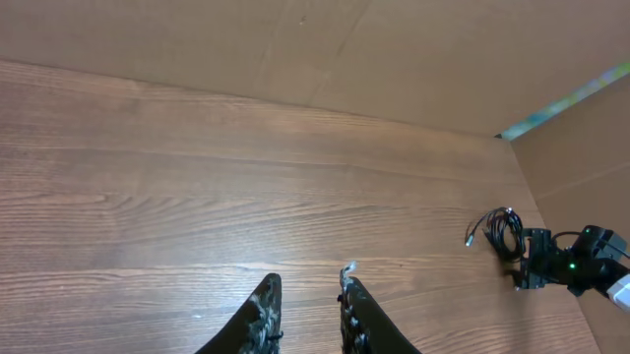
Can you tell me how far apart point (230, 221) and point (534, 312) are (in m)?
0.780

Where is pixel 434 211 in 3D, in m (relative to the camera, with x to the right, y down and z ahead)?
(0.302, 0.088, 0.813)

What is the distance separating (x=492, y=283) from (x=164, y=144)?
817 mm

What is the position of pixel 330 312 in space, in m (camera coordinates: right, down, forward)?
(0.027, 0.253, 0.599)

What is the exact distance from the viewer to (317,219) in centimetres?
67.4

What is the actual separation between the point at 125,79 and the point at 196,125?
0.168 meters

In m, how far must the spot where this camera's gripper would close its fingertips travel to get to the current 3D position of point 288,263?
0.533

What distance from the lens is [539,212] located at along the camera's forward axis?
0.983 m

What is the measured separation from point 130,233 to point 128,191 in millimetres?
76

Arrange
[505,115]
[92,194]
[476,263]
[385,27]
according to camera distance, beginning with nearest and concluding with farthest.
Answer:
[92,194], [385,27], [476,263], [505,115]

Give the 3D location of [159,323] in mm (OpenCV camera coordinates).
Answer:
(-241, 225, 490)

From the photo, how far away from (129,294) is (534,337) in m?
0.882

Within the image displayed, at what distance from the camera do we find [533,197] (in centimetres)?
100.5

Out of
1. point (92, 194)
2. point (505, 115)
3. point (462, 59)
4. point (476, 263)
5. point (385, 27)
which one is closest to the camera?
point (92, 194)

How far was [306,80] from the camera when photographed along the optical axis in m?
0.717

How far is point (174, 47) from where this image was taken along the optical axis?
595 millimetres

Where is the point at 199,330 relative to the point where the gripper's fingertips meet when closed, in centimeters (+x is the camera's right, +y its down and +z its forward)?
(-18.5, 21.0, 41.0)

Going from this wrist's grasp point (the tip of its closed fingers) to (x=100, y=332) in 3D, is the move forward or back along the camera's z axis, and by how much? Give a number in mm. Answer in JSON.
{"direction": "forward", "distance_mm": 362}

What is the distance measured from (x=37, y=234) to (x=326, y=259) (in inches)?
18.76

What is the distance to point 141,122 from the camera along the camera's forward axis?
2.021ft

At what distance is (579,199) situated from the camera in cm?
88.9

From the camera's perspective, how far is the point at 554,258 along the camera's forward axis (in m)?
0.665

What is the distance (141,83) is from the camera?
2.140 feet

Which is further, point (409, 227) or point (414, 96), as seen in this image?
point (414, 96)

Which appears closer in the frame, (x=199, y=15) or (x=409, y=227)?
(x=199, y=15)

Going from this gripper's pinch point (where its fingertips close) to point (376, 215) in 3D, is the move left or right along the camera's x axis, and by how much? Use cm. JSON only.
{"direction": "right", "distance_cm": 14.0}

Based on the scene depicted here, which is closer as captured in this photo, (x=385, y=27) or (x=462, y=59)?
(x=385, y=27)
